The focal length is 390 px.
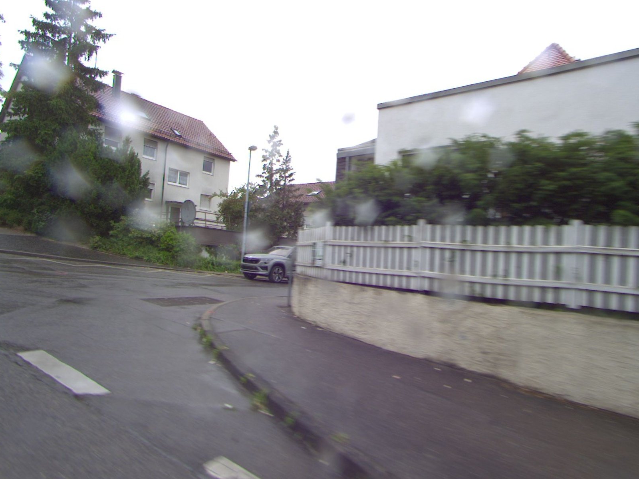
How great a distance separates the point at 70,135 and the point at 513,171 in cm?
2038

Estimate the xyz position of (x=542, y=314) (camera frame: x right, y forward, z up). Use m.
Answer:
(2.52, 4.28, -0.82)

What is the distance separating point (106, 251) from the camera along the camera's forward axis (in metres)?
17.2

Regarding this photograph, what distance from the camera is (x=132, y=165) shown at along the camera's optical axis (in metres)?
18.6

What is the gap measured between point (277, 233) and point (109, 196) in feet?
26.4

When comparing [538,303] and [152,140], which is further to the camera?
[152,140]

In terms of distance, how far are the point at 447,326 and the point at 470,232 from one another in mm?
1182

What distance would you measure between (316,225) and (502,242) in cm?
421

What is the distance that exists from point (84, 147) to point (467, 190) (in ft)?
60.5

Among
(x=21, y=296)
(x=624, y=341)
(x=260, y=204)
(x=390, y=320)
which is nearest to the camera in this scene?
(x=624, y=341)

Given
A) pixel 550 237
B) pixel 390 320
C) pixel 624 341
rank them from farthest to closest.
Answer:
pixel 390 320 > pixel 550 237 > pixel 624 341

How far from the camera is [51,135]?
1848 cm

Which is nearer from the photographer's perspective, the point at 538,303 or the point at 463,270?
the point at 538,303

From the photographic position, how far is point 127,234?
58.7ft

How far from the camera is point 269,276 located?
1651 centimetres

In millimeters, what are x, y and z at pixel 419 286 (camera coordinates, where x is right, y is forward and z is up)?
(1355, 5228, -612)

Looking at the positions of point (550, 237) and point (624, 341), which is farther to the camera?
point (550, 237)

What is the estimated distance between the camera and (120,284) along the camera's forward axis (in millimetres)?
10179

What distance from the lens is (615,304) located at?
3955 mm

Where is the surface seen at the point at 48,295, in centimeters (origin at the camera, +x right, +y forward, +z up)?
(-508, 772, -103)

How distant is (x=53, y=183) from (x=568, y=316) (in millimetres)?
19669

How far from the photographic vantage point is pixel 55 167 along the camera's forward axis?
57.4ft

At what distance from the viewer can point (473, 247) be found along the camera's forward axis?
4839mm
